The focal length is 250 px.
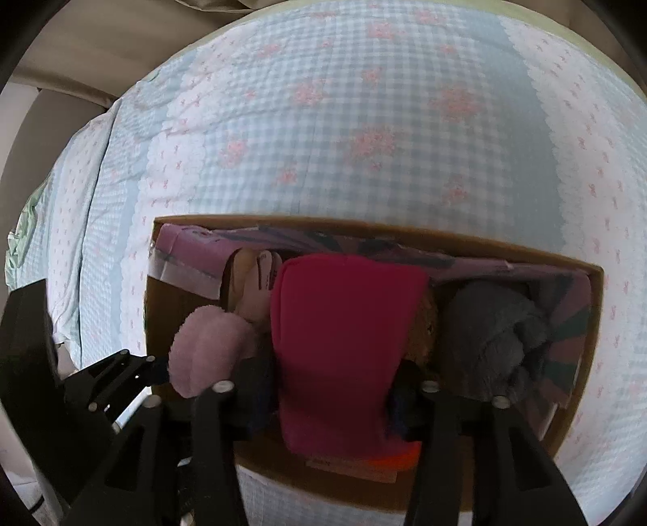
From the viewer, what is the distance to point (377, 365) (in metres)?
0.087

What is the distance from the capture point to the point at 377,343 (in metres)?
0.086

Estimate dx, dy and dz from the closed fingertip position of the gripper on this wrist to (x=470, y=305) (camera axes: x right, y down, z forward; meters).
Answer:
(0.094, -0.018, 0.011)

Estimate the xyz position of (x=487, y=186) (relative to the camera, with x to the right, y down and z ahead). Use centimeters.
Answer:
(14.3, -7.8, 17.1)

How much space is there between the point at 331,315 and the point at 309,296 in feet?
0.034

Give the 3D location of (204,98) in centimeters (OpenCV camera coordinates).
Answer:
(-19.4, -29.2, 29.5)

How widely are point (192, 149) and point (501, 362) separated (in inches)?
16.34

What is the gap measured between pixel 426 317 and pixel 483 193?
121 mm

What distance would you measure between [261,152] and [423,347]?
249mm

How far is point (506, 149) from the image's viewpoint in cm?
16.2

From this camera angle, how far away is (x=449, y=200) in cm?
18.4

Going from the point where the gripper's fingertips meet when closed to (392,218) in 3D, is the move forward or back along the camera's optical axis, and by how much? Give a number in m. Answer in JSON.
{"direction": "forward", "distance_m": 0.072}

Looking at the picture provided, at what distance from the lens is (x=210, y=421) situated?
6.0 centimetres

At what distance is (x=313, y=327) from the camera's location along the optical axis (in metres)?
0.091

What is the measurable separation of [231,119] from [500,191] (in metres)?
0.323

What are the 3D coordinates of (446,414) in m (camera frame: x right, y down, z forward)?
(0.039, 0.043, 0.062)

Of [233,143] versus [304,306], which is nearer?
[304,306]

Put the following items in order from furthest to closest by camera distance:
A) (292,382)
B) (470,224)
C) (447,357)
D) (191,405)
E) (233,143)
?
(233,143) > (470,224) > (447,357) > (292,382) > (191,405)

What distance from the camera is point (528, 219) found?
0.158 meters

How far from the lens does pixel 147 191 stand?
1.077ft

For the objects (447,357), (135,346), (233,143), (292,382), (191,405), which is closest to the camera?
(191,405)

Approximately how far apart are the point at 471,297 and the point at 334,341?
0.353ft

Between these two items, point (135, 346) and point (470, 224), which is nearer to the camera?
point (470, 224)

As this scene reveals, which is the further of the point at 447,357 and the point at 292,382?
the point at 447,357

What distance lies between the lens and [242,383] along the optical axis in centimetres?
8.2

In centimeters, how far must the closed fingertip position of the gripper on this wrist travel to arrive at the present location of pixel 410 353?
6.8

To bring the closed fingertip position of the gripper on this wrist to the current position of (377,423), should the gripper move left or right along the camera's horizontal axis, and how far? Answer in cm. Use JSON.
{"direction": "right", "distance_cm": 2.1}
